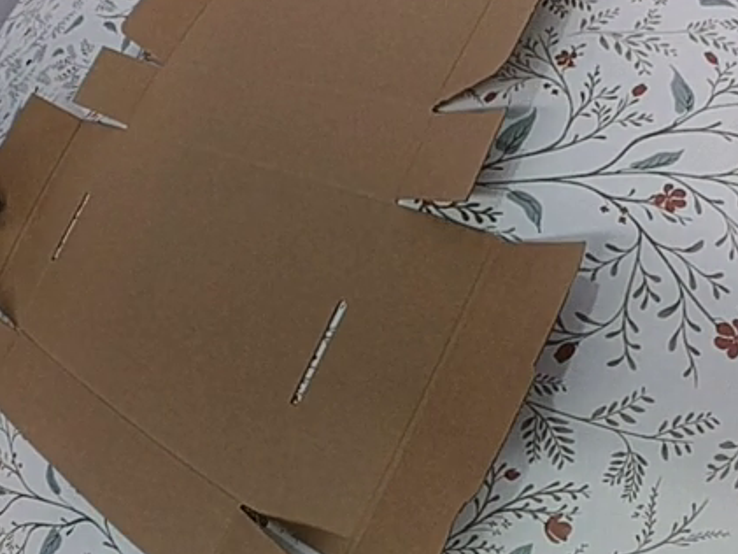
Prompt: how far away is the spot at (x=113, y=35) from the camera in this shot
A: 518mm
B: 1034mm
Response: A

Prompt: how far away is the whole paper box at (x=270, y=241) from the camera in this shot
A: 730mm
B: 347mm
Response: B

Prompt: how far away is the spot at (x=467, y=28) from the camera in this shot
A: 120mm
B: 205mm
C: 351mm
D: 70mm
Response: C

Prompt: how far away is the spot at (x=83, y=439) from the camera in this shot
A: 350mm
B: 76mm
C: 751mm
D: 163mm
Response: A

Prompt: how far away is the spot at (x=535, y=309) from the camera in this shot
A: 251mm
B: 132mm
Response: A

